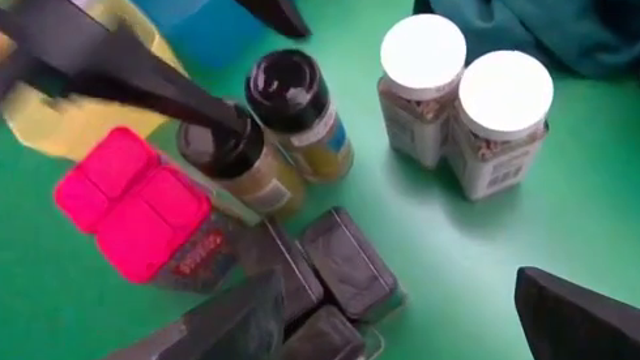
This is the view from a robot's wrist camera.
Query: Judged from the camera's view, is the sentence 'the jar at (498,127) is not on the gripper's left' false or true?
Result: True
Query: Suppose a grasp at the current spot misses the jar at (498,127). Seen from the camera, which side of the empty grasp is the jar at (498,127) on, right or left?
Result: Right
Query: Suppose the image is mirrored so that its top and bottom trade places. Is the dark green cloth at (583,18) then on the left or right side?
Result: Right
